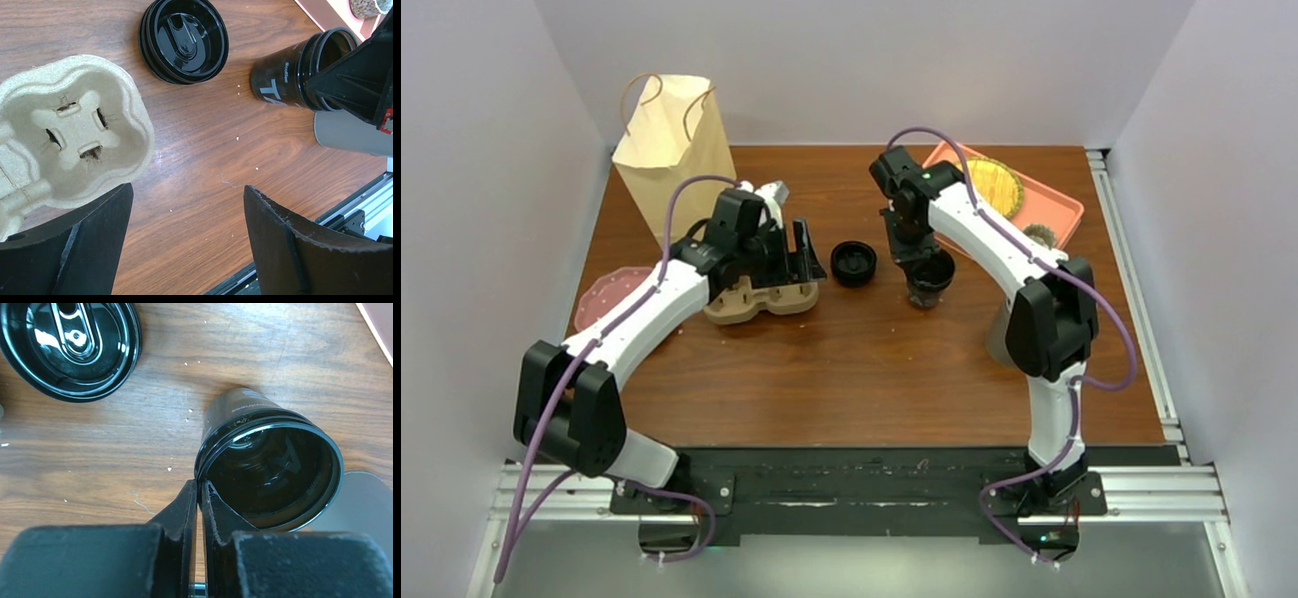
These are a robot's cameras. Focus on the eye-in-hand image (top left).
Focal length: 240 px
Question: Distance of the grey cup at <350, 132> from the gripper fingertips? Report lengths in inches. Number only.
Answer: 13.7

